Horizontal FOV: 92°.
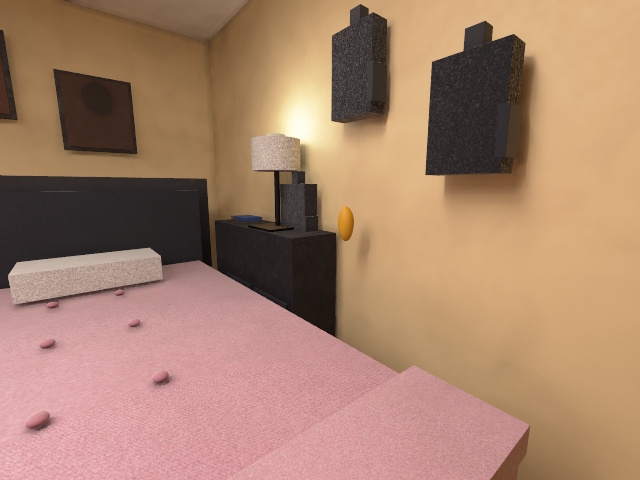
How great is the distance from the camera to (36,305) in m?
1.658

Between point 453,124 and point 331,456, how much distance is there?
1.100m

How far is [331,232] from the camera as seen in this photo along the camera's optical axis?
6.209 ft

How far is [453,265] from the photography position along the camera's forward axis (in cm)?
133.8

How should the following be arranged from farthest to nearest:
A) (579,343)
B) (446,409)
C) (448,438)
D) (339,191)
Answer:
(339,191)
(579,343)
(446,409)
(448,438)

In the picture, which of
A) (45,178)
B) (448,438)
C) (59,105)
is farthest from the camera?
(59,105)

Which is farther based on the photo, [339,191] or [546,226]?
[339,191]

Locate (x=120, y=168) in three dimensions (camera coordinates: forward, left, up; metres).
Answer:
(2.807, 1.823, 0.653)

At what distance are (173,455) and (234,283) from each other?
1.338m

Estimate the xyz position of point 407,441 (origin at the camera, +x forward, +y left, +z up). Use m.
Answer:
(0.679, -0.193, -0.446)

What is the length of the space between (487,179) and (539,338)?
2.016 feet

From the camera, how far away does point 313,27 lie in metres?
1.873

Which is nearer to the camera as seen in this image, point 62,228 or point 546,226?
point 546,226

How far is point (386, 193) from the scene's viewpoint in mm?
1579

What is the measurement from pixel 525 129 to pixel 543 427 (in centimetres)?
108.6

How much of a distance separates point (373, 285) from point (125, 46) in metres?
2.982

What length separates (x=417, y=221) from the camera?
1455 mm

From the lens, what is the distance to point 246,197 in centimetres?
283.1

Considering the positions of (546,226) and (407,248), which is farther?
(407,248)

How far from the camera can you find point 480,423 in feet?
2.398

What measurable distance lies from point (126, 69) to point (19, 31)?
0.685m

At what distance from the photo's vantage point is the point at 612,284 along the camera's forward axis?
94.4 cm

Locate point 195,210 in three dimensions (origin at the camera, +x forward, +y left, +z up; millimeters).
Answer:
(2597, 1053, 249)
